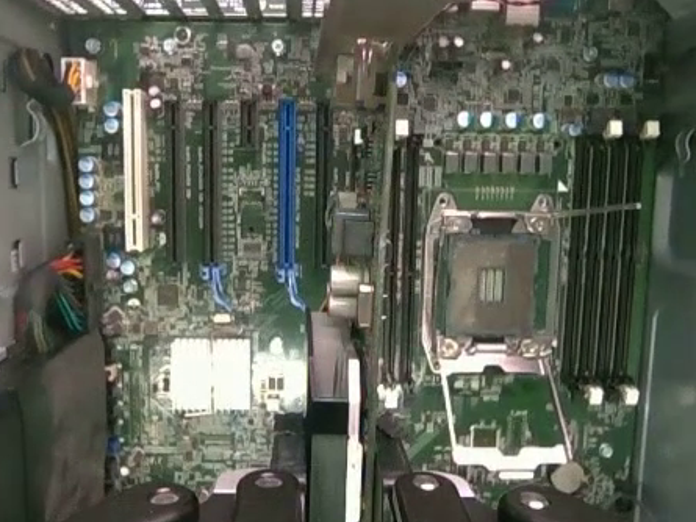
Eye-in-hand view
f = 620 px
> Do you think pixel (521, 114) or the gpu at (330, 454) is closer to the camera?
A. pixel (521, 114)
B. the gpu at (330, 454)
B
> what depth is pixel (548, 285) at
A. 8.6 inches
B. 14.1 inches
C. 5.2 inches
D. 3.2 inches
B
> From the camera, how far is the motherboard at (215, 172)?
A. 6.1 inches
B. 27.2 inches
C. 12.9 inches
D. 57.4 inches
C
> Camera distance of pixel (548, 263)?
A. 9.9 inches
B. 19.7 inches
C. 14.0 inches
C
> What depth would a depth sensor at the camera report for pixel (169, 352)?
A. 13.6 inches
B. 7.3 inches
A
